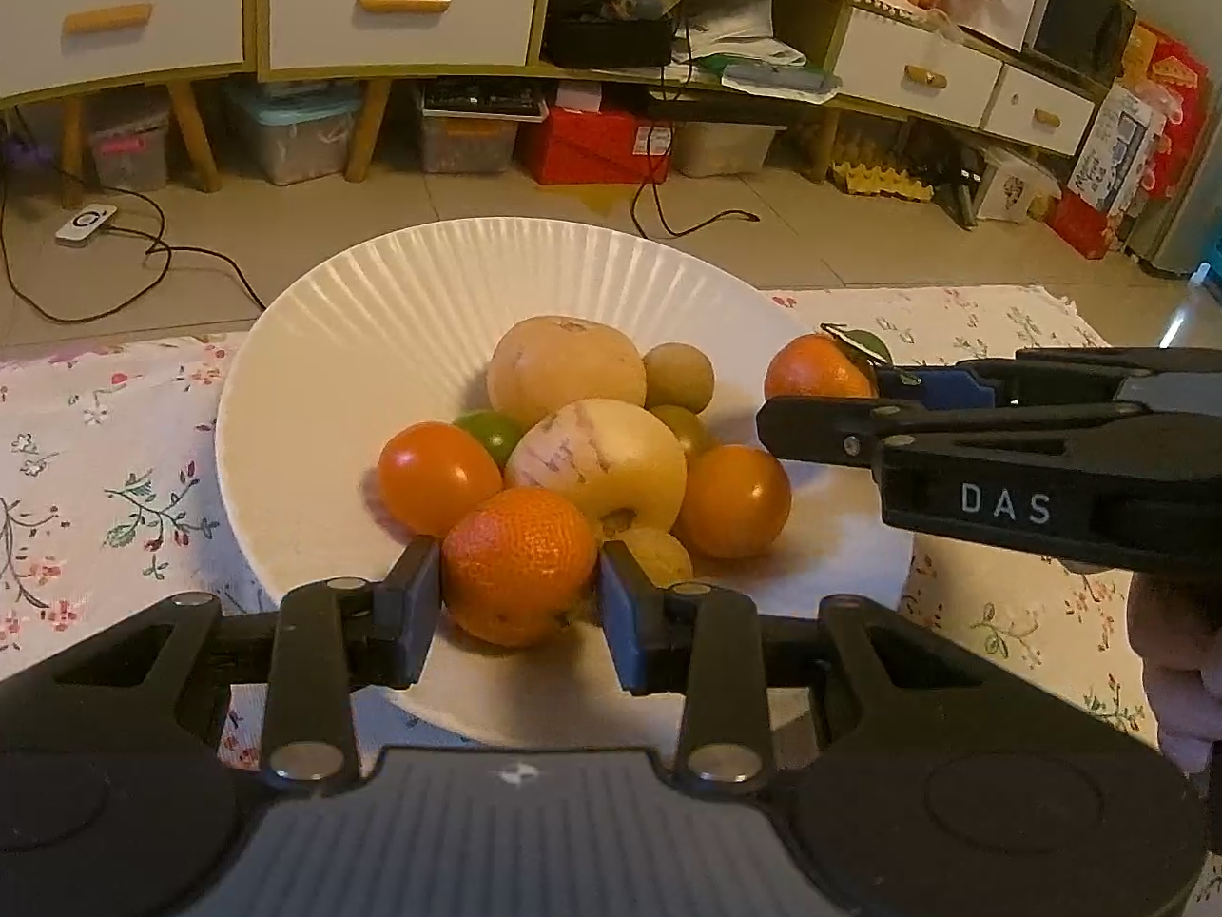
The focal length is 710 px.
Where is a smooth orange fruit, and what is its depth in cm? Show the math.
Location: (520, 558)
Opposite edges: (467, 633), (565, 499)
Span in pixels = sqrt((565 - 467)**2 + (633 - 499)**2) = 166 px
Real span ~ 3.7 cm
Depth = focal length * real span / span in pixels = 710 * 3.7 / 166 = 15.8 cm
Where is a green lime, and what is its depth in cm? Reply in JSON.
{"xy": [499, 434], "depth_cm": 20.6}
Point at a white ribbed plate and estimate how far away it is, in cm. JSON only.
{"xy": [383, 340], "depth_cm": 23.8}
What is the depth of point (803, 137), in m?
1.278
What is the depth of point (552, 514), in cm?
15.3
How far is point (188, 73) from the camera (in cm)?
80.5
